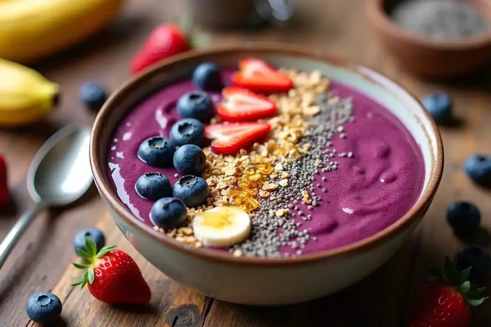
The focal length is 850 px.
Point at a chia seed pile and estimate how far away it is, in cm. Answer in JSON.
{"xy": [299, 182], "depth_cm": 37.3}
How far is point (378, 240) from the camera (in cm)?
33.1
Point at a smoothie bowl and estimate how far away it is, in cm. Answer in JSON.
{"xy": [264, 171], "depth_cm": 37.8}
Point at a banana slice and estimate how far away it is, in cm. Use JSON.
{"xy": [222, 226], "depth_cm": 34.4}
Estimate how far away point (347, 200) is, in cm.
36.2
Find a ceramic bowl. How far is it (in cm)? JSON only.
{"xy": [266, 271], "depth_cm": 32.6}
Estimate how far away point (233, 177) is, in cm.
37.1
